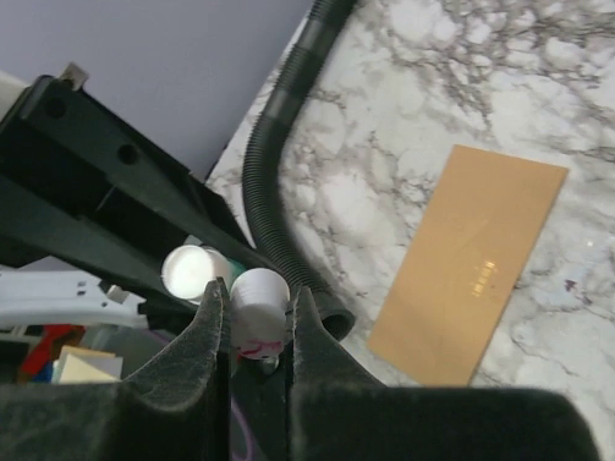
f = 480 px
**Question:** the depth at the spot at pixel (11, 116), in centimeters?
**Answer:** 18.7

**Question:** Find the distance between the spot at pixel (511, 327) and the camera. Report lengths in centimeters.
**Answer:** 39.8

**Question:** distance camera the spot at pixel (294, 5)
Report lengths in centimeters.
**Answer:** 72.9

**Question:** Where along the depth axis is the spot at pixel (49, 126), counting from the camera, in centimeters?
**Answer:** 18.5

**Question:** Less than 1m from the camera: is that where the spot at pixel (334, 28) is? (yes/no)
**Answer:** yes

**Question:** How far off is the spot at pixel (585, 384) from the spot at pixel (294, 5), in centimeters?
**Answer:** 63.2

